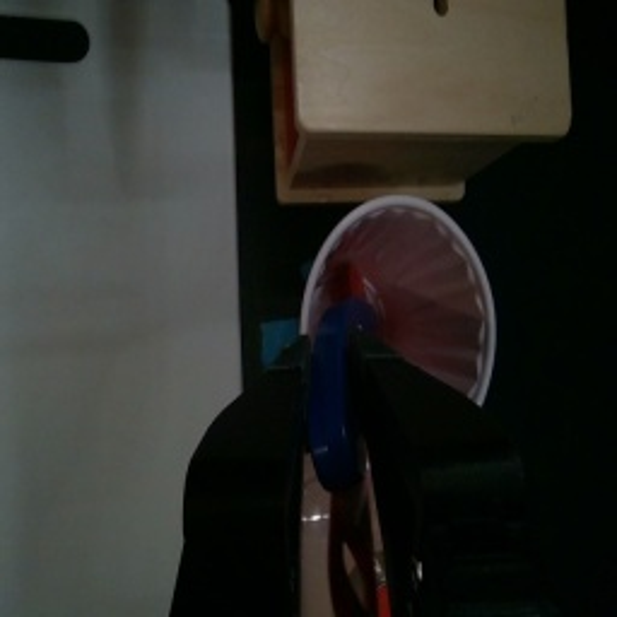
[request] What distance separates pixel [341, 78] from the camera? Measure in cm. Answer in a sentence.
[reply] Measured from the camera, pixel [341, 78] is 17.7 cm away.
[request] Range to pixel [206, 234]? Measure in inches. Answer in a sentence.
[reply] Measured from the camera, pixel [206, 234] is 10.3 in away.
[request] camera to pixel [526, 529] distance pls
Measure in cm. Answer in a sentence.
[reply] Looking through the camera, pixel [526, 529] is about 7.1 cm away.
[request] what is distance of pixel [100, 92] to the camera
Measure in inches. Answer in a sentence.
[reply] The z-distance from the camera to pixel [100, 92] is 9.9 in.
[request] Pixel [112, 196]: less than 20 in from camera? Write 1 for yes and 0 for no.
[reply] 1
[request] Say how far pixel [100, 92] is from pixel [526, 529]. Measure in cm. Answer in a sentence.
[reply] Pixel [526, 529] lies at a distance from pixel [100, 92] of about 29.2 cm.
